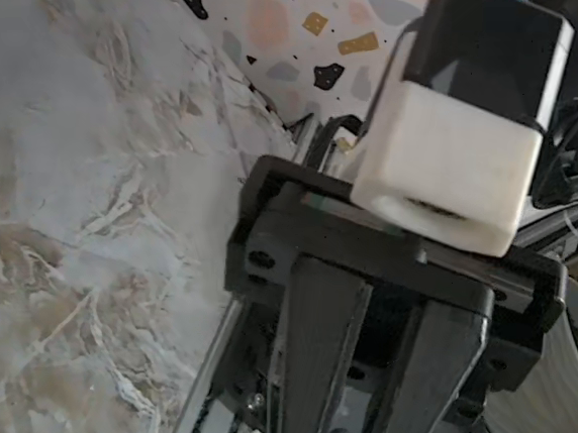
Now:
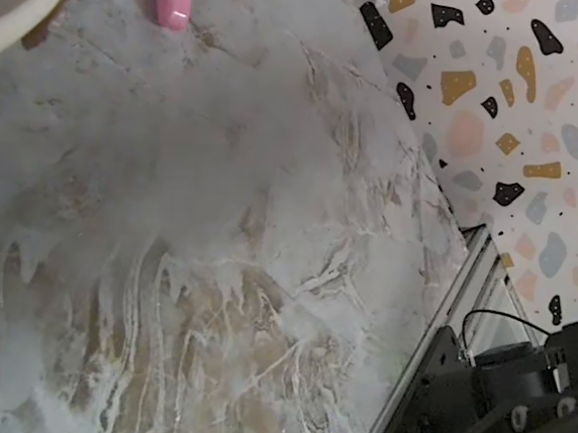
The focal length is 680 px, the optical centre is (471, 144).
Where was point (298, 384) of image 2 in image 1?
[101, 334]
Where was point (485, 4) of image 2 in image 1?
out of view
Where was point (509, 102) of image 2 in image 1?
out of view
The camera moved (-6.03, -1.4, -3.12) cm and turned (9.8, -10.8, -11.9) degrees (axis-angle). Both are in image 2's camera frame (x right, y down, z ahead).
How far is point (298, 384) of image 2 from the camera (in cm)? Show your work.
Same point in image 1: (101, 334)
Lens distortion: small, but non-square pixels can throw off triangulation
Estimated depth ≈ 51.1 cm
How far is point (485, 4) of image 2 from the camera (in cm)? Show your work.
Same point in image 1: out of view, so can't triangulate
Estimated depth ≈ 84.9 cm
